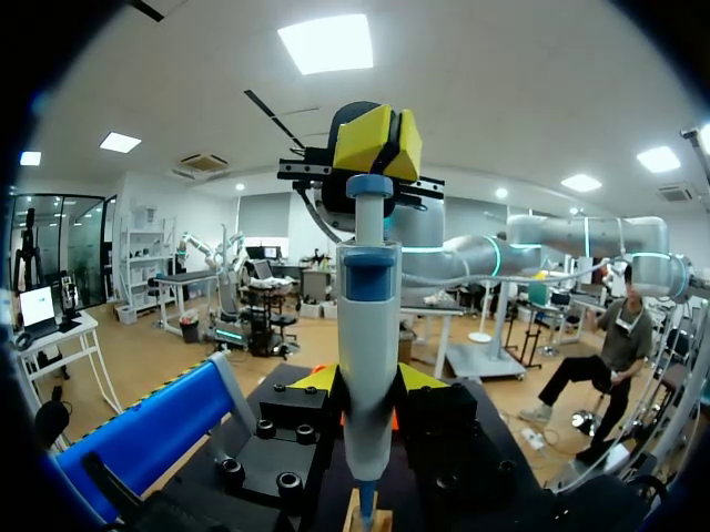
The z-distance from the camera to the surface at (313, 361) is 2288 millimetres.
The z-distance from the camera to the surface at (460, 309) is 1729 millimetres.
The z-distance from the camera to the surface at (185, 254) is 2184 millimetres.
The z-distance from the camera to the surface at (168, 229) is 3372 millimetres.
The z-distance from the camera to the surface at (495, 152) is 2537 millimetres.
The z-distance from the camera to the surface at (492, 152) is 2561 millimetres.
